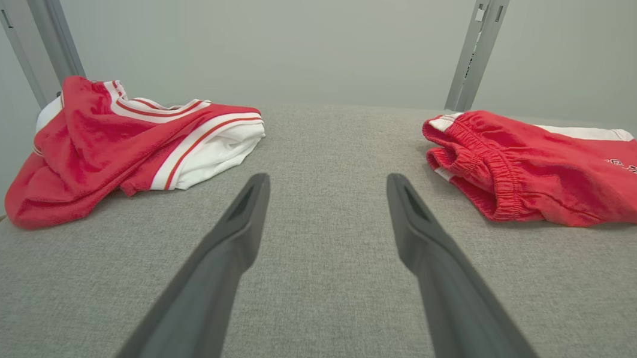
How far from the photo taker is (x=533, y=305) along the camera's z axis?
202 millimetres

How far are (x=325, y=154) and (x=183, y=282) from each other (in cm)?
27.4

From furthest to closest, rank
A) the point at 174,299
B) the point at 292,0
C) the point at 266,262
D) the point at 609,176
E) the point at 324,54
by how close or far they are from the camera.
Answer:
the point at 324,54 > the point at 292,0 > the point at 609,176 > the point at 266,262 > the point at 174,299

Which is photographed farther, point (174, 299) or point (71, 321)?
point (71, 321)

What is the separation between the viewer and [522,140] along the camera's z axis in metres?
0.279

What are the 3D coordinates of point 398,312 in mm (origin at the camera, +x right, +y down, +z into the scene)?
(53, 89, 197)

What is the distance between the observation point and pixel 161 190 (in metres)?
0.278

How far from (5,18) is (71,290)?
2.272 feet

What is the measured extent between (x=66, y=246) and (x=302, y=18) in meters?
0.635

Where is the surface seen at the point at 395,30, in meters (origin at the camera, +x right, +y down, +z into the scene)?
(0.185, -0.355, 0.681)

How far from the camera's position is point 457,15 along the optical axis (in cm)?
66.0

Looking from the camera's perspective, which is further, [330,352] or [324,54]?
[324,54]

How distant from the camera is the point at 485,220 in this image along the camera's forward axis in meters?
0.258

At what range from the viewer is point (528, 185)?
23.7 centimetres

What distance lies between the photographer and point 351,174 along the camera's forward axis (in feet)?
0.991

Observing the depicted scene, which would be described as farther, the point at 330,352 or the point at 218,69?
the point at 218,69

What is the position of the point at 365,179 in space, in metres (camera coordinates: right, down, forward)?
(0.048, 0.001, 0.296)

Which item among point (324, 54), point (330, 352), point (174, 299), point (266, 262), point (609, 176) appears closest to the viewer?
point (174, 299)

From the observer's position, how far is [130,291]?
0.658ft

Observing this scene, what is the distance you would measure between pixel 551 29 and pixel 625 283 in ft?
2.350

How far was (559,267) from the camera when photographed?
224mm

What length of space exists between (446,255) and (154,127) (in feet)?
0.979

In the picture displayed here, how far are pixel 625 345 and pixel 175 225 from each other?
1.093ft
